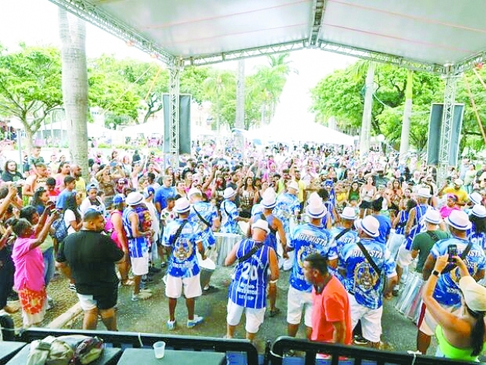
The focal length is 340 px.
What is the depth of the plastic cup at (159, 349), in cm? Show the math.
Opposite edges: (159, 341), (159, 359)
Real span: about 10.3 cm
Apparent span = 359 - 341 = 18 px
Distance = focal length * real span / apparent span = 340 * 10.3 / 18 = 194.6 cm
